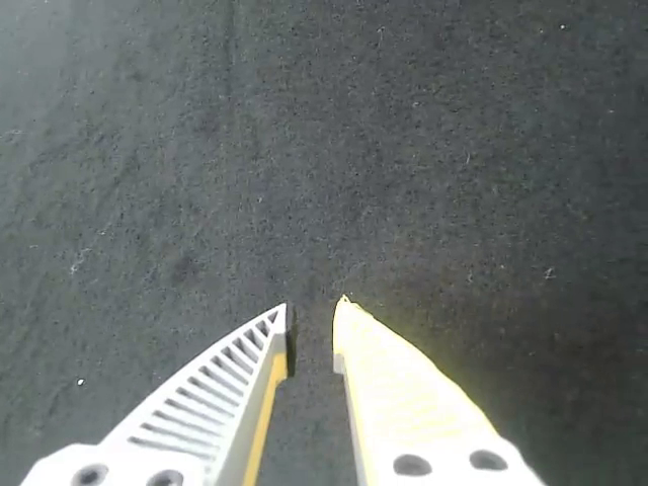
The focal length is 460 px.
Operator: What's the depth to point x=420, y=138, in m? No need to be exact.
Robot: 0.17
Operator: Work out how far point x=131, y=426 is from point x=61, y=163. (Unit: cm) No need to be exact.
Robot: 18
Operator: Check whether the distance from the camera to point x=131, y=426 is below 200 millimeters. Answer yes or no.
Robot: yes
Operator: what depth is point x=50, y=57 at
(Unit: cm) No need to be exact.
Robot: 25
